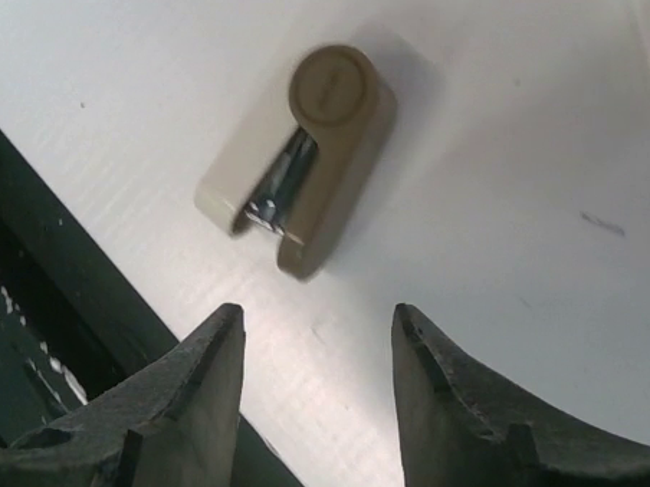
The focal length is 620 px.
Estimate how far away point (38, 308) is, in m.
0.230
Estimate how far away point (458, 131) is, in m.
0.185
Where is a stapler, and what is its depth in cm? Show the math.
Pixel: (286, 173)
Edges: (259, 225), (371, 64)
Size in the image = √((371 − 259)² + (225 − 64)²) = 196 px
Physical size ≈ 5.4 cm
Distance from the camera = focal length × physical size / size in the image = 620 × 5.4 / 196 = 17.1 cm
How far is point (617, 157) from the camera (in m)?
0.171
